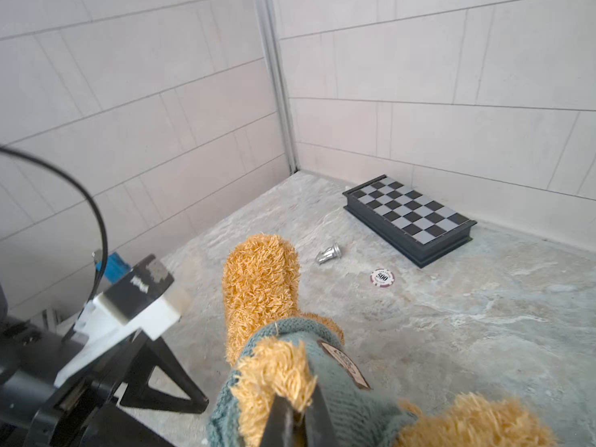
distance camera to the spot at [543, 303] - 396 mm
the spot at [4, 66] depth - 467 mm
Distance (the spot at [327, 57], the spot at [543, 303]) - 620 mm
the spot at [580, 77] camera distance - 402 mm
